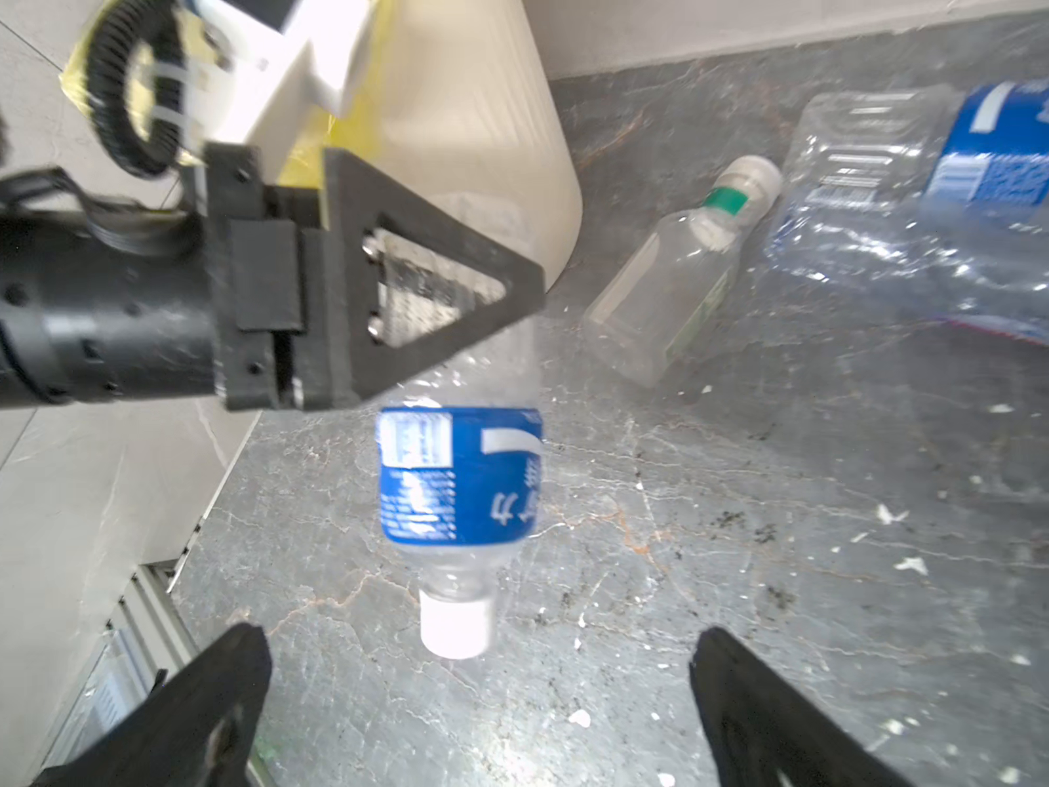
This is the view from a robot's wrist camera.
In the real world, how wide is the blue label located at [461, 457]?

Roughly 5.9 cm.

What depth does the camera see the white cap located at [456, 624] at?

16.8 cm or so.

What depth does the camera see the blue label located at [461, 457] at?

15.3 cm, roughly.

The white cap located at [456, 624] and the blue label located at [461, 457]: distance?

6.3 cm or so.

